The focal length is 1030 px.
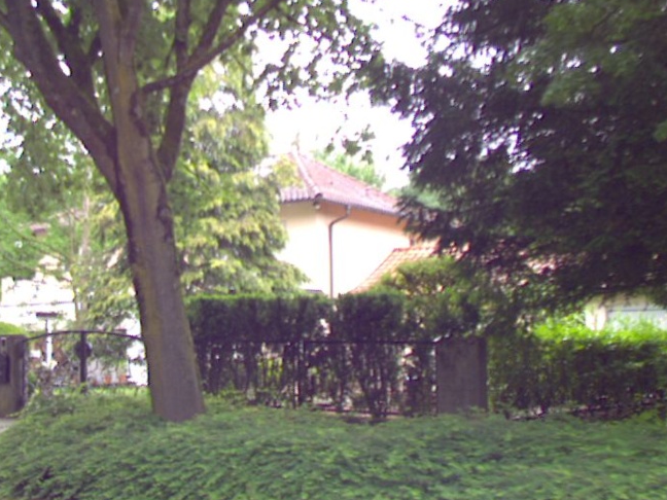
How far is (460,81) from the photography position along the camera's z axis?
11907 millimetres

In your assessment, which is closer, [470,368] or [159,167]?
[159,167]

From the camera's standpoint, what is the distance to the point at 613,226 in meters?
11.2

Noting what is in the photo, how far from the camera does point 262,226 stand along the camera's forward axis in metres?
21.2

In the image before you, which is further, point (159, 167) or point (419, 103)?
point (419, 103)

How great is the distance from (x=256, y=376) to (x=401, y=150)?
3.59 meters

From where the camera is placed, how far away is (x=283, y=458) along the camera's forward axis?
8.01 meters

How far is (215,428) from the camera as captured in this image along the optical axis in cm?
915

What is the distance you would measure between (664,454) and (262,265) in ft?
45.0

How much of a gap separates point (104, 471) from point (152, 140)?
304 cm

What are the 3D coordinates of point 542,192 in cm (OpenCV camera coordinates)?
(216, -58, 1148)

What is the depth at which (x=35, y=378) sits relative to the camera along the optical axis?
17.9 metres

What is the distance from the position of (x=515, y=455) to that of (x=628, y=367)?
398 inches

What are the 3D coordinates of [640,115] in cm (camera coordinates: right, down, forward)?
(292, -125, 1070)

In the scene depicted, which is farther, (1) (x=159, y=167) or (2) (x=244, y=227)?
(2) (x=244, y=227)

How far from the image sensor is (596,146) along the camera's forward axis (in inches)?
430

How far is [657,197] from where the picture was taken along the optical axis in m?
12.6

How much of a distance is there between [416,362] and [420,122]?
2926 mm

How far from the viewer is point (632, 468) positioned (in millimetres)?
7169

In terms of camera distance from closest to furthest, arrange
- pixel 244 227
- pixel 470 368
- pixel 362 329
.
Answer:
pixel 470 368 → pixel 362 329 → pixel 244 227

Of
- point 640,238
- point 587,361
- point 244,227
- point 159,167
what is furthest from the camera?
point 244,227

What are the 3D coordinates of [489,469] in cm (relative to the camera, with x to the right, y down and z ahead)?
(108, 151, 748)

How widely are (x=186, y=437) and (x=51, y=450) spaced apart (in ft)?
5.02
